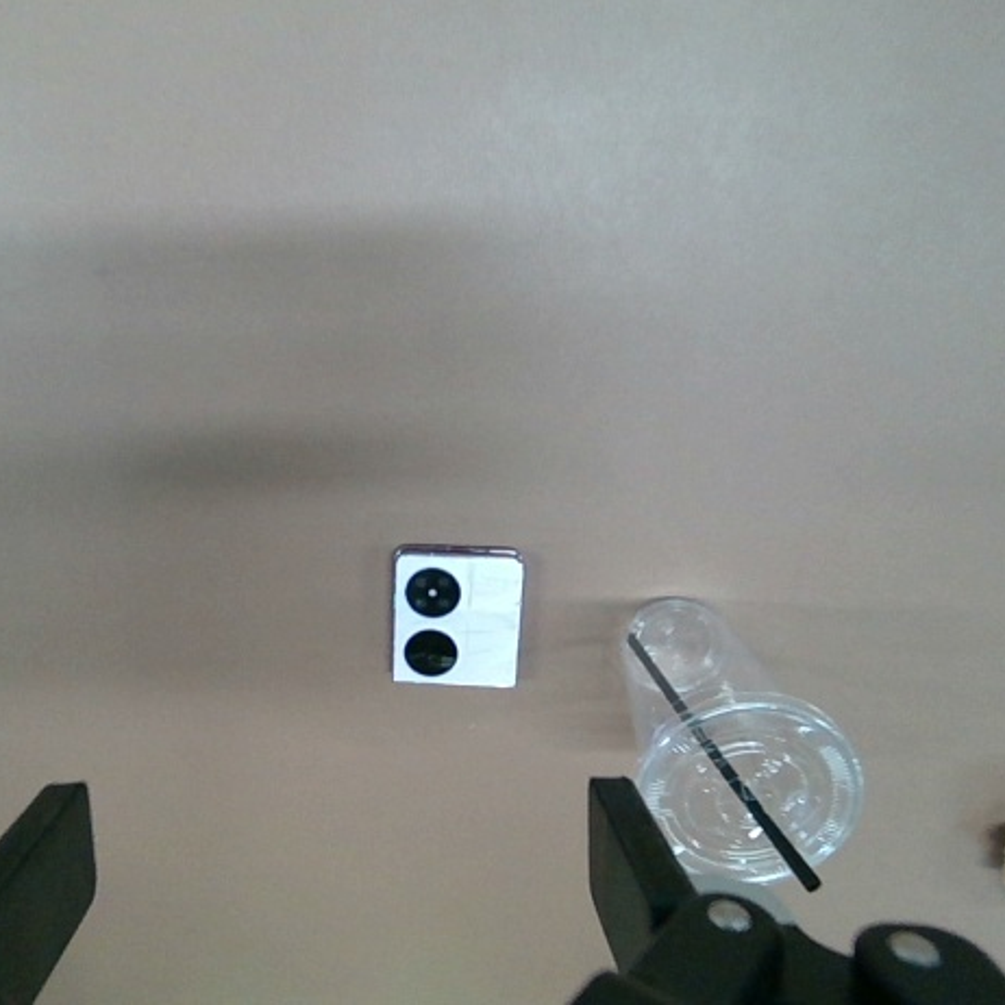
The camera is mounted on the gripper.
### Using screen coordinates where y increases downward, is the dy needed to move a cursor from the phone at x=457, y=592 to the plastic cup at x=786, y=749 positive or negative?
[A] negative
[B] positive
B

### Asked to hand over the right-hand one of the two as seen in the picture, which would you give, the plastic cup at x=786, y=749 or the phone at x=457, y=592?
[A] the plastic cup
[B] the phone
A

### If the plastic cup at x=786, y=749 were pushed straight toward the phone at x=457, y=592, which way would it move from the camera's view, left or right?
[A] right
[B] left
B

